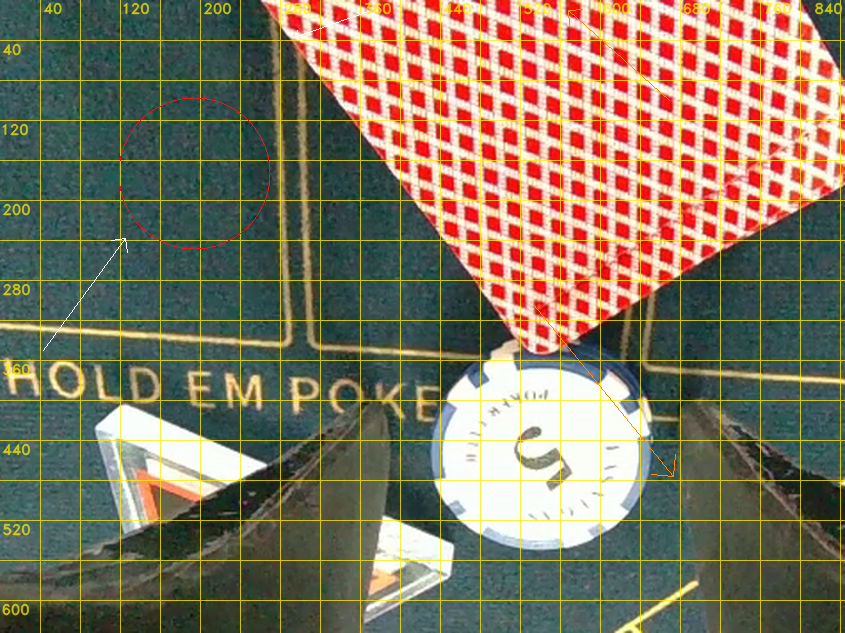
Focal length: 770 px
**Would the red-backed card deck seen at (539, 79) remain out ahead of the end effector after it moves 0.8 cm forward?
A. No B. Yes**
B. Yes

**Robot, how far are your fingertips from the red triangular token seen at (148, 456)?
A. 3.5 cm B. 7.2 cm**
B. 7.2 cm

